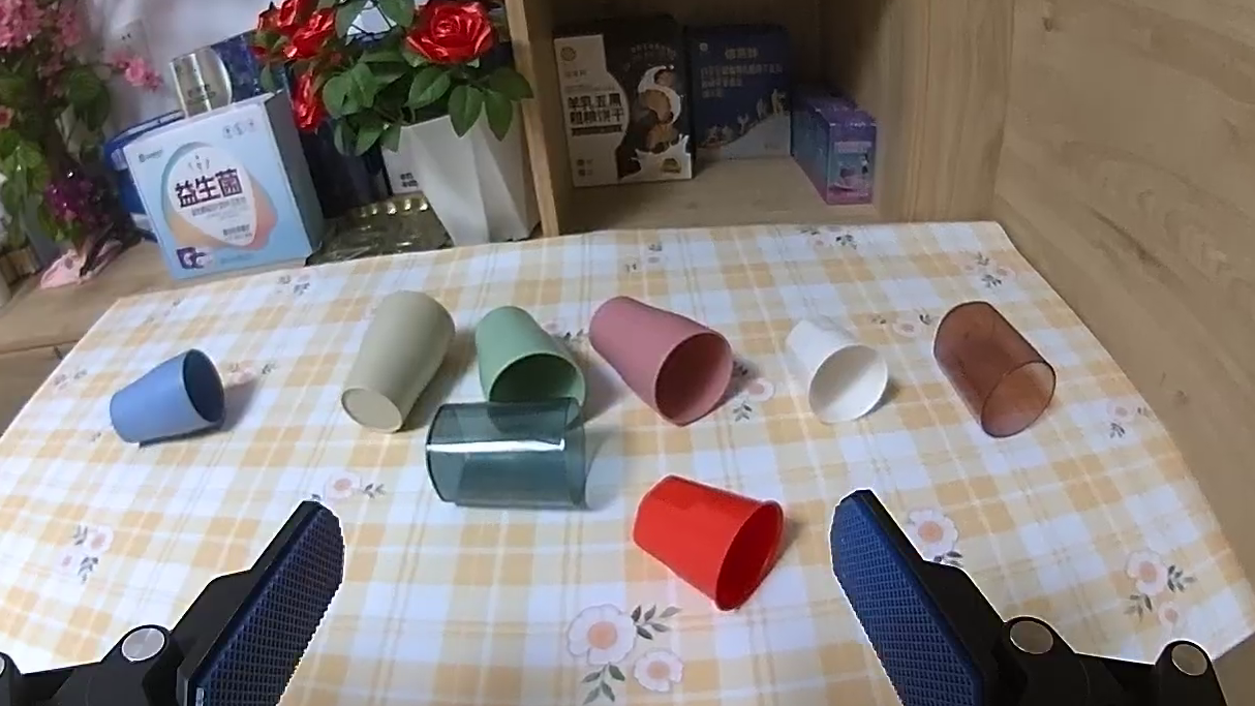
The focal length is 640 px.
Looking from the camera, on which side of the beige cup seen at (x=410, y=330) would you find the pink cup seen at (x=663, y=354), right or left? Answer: right
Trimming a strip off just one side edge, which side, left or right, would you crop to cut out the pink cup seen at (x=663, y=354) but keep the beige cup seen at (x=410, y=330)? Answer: right
